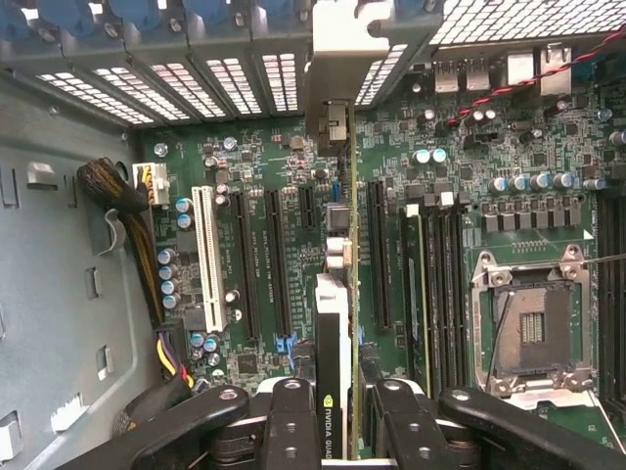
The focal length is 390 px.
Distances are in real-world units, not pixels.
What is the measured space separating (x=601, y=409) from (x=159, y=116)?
0.31 metres

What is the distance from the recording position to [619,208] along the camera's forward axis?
23.7cm

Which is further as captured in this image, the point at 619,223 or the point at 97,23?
the point at 619,223

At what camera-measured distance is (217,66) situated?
0.14 m

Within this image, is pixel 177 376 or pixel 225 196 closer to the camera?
pixel 177 376

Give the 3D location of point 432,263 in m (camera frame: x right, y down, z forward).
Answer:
(0.075, 0.015, 0.239)

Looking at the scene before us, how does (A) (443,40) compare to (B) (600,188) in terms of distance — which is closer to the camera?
(A) (443,40)

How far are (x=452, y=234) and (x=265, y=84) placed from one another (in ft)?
0.46

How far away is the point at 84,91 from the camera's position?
15.6cm

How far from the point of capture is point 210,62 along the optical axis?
0.14m

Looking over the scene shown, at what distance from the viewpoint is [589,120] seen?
9.24 inches

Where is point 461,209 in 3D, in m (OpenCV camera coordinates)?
(0.087, -0.018, 0.223)

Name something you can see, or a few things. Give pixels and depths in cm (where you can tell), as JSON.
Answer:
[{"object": "gpu", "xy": [334, 313]}, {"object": "motherboard", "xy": [265, 185], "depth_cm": 23.5}]

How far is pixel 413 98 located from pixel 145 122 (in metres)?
0.16

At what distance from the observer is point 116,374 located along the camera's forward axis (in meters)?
0.20

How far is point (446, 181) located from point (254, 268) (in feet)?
0.42

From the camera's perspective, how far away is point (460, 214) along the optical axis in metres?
0.23

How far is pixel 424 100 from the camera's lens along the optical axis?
23.1cm
